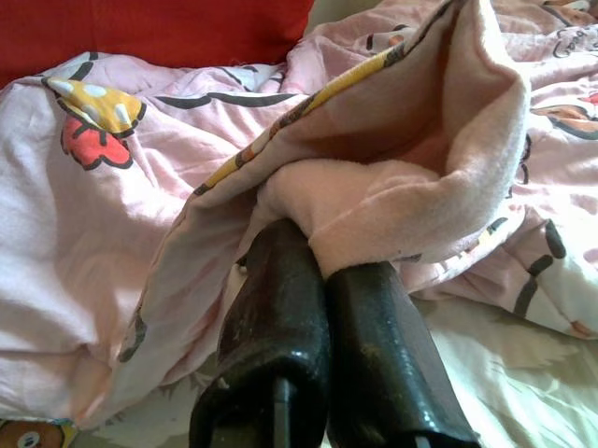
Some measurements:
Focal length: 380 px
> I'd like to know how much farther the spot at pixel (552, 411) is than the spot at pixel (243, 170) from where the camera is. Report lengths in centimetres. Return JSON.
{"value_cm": 20.3}
